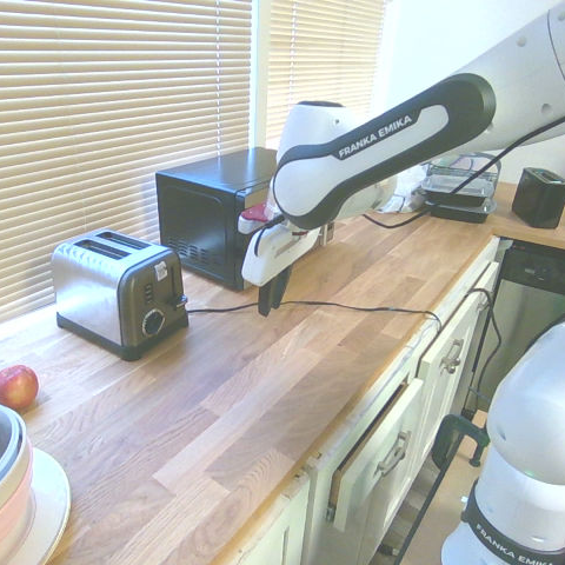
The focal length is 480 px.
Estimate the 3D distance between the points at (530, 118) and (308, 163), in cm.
21.2
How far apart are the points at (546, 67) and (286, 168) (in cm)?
26.0
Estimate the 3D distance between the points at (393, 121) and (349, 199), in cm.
9.5
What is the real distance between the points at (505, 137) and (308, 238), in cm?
37.4
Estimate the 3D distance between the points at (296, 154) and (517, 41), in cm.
23.2
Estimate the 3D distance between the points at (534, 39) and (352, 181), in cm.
19.5
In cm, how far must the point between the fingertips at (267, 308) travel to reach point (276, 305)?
1.6
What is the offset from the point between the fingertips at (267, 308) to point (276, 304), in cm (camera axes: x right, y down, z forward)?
1.5, -0.8, 0.4
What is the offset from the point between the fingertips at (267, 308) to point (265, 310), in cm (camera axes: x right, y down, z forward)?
-0.6, 0.1, -2.4
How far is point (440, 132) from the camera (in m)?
0.449
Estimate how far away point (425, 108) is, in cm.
45.3
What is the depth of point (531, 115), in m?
0.429
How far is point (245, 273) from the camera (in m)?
0.697
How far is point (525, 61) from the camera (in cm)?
41.8
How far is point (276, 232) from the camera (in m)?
0.693
